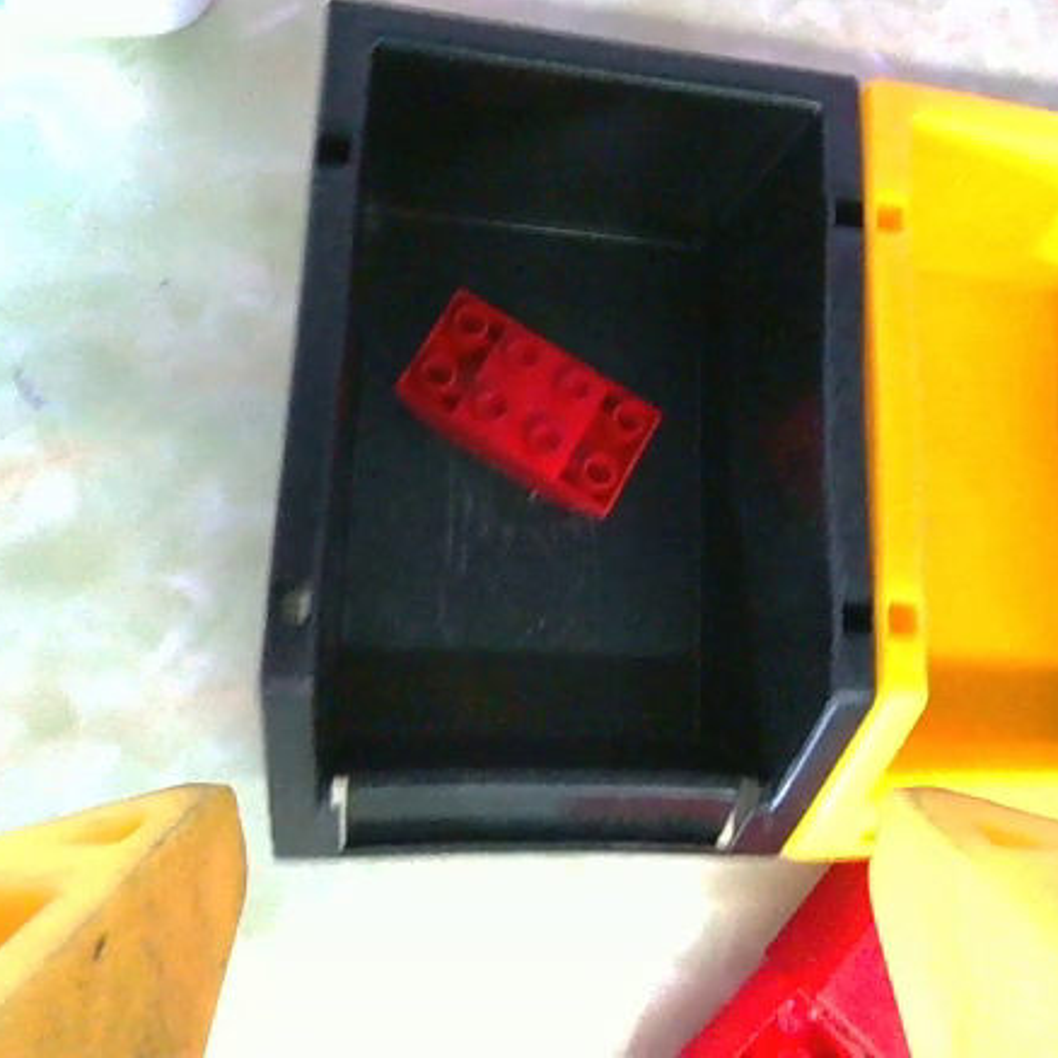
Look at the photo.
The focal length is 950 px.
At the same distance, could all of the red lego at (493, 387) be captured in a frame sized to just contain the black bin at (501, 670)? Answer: yes
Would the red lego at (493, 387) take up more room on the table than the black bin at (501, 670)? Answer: no
